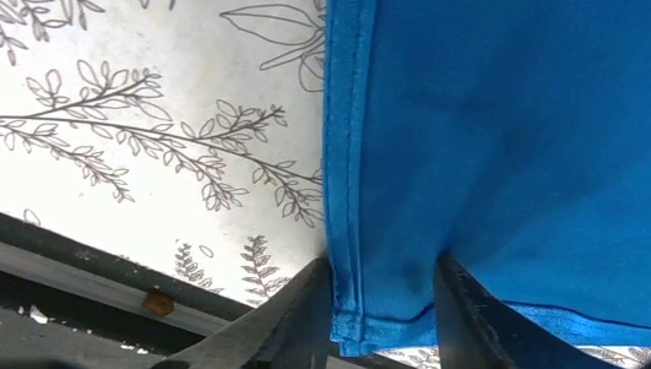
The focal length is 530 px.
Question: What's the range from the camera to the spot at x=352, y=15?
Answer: 3.9 in

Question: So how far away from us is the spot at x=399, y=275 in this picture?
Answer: 5.8 in

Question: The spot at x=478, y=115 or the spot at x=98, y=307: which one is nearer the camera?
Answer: The spot at x=478, y=115

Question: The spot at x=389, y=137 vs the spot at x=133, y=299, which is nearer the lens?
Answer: The spot at x=389, y=137

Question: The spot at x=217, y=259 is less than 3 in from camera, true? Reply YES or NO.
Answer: NO

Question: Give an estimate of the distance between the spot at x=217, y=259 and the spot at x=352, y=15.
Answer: 3.2 in

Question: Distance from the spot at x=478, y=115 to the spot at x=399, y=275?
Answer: 2.1 in

